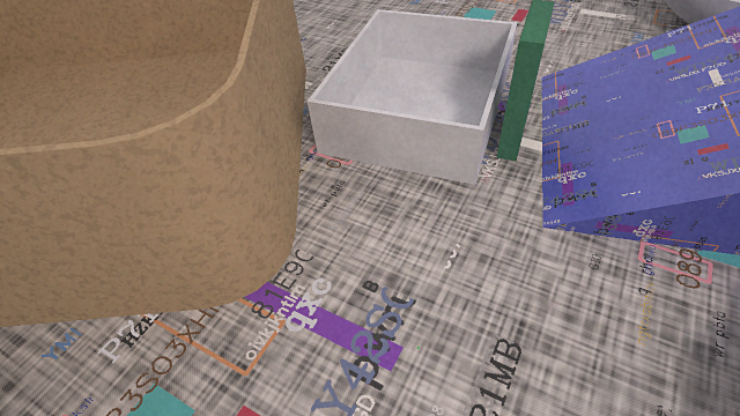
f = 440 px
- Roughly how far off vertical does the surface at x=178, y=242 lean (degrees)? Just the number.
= 0
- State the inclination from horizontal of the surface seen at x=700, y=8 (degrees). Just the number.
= 75
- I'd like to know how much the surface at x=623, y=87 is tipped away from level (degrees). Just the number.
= 29
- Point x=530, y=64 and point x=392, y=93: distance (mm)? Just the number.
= 111
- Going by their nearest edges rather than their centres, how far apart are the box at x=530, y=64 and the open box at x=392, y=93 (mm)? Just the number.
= 7
